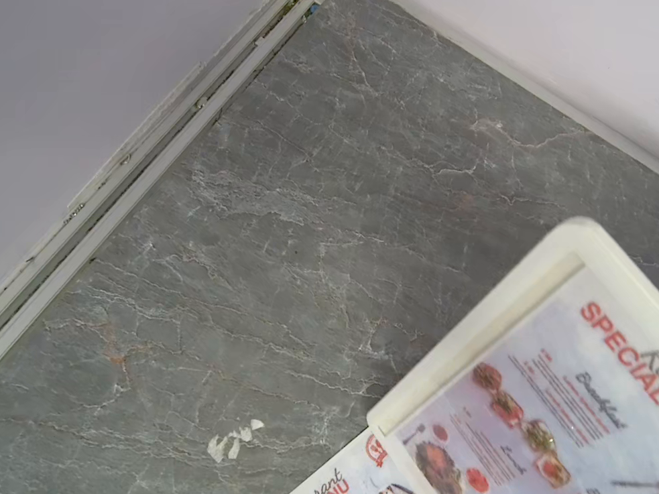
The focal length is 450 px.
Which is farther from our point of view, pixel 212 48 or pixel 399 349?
pixel 212 48

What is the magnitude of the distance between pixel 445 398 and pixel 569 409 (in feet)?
0.25

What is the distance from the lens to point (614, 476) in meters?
0.18

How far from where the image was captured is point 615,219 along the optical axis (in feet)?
1.37

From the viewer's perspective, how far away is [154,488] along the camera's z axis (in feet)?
1.02

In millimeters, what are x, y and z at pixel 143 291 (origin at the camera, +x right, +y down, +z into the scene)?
(-133, 33, 362)

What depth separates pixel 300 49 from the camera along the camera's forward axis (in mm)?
467

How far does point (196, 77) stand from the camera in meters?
0.47

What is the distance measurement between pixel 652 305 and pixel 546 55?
40.2 cm

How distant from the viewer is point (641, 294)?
155mm

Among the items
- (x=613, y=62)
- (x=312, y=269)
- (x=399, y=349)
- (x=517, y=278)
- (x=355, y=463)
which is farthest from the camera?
(x=613, y=62)

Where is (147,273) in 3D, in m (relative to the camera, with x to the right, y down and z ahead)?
(-0.132, 0.021, 0.368)

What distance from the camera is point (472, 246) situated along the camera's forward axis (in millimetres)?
395

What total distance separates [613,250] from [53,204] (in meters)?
0.40

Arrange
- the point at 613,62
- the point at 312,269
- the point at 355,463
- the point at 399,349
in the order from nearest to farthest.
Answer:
the point at 355,463 < the point at 399,349 < the point at 312,269 < the point at 613,62

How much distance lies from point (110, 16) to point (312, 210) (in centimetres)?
19.0

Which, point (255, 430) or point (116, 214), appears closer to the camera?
point (255, 430)

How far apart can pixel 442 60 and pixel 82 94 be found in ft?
1.06

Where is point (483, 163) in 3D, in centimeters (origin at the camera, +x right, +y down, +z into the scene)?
(15.3, -7.6, 43.2)

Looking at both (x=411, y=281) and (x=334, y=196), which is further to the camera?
(x=334, y=196)

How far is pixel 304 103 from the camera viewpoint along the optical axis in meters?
0.44

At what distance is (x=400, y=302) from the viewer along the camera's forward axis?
0.37 meters

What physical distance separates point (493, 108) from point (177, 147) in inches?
11.85
